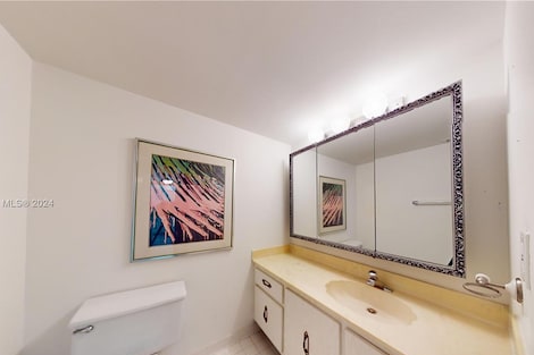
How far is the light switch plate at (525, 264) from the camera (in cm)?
51.0
